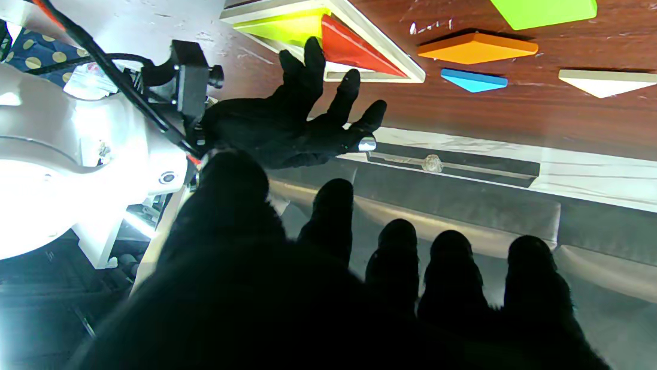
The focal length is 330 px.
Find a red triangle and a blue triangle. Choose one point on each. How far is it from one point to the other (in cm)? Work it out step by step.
Red triangle: at (348, 51), depth ≈ 30.0 cm
Blue triangle: at (476, 83), depth ≈ 32.1 cm
Gap in the image plane ≈ 12.7 cm
Depth gap = 32.1 − 30.0 = 2.1 cm
Distance = √(gap in the image plane² + depth gap²) = √(12.7² + 2.1²) = 12.9 cm
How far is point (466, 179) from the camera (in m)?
0.654
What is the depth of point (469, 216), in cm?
63.2
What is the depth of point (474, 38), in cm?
24.2
